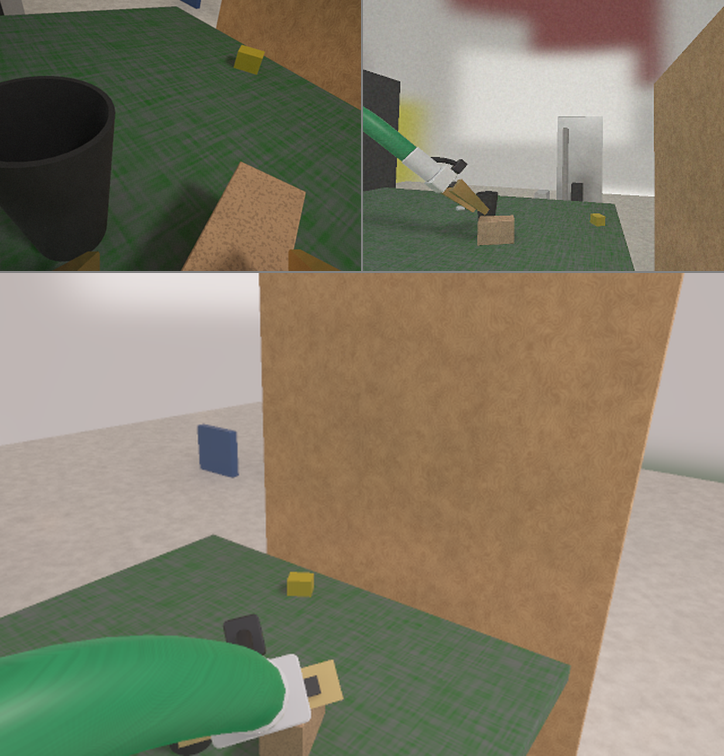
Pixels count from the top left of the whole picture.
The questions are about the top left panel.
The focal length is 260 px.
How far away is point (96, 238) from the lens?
179 millimetres

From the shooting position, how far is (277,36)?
63.6 centimetres

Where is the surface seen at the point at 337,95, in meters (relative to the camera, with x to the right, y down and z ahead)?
(0.355, -0.089, 0.562)

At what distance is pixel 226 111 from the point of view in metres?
0.334

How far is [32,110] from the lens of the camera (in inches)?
6.10

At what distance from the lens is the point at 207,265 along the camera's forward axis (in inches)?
4.95

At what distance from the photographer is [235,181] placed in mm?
168

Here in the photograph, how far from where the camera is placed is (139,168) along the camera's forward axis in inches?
9.65

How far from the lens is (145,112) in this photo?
1.017ft

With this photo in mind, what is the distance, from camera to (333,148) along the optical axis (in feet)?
0.994
